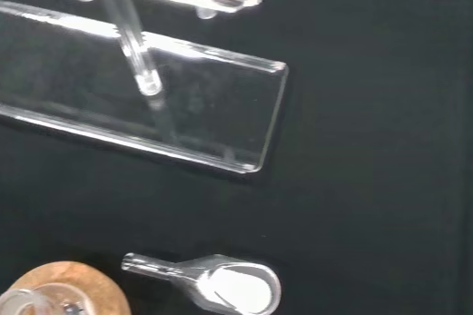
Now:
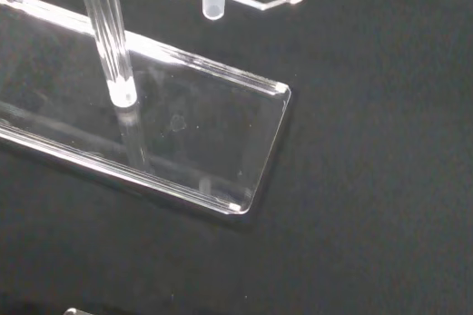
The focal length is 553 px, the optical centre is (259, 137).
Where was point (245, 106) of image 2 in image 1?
[250, 84]
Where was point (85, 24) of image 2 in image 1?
[112, 30]
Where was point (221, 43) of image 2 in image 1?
[226, 32]
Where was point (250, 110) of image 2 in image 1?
[254, 86]
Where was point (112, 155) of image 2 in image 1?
[147, 136]
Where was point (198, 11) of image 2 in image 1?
hidden
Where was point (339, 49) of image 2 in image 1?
[327, 26]
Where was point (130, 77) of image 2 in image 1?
[153, 70]
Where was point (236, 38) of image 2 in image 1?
[238, 27]
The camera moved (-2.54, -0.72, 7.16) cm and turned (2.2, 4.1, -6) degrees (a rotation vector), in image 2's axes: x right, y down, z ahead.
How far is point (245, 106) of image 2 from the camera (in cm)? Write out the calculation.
Same point in image 1: (250, 84)
Lens distortion: small
Without the rotation = (250, 84) rotated by (-2.2, -4.1, 6) degrees = (215, 102)
Disparity in x = 215 − 245 = -30 px
Pixels from centre = 215 − 259 = -44 px
Depth = (focal length × move right − pixels from centre × move ahead) / disparity = (553 × (-2.54) − (-44) × 7.16) / (-30) = (-1404.62 − (-315.04)) / (-30) = -1089.58 / (-30) = 36.3 cm
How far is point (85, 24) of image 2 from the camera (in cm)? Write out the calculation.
Same point in image 1: (112, 30)
Lens distortion: small
Without the rotation = (112, 30) rotated by (-2.2, -4.1, 6) degrees = (81, 33)
Disparity in y = 33 − 24 = 9 px, too small to triangulate
Estimated depth ≈ 37.7 cm
